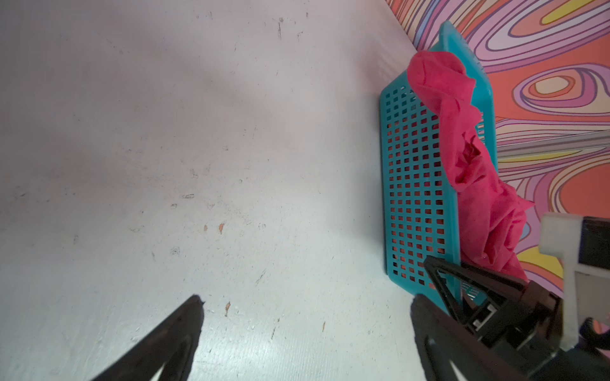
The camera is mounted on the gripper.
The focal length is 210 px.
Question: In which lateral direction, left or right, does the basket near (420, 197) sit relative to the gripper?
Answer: right

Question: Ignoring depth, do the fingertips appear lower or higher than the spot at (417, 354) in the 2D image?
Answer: higher

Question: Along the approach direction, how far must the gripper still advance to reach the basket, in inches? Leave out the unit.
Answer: 7.2

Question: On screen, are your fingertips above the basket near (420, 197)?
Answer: no

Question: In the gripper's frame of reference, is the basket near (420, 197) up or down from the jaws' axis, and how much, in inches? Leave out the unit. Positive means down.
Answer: 1.9

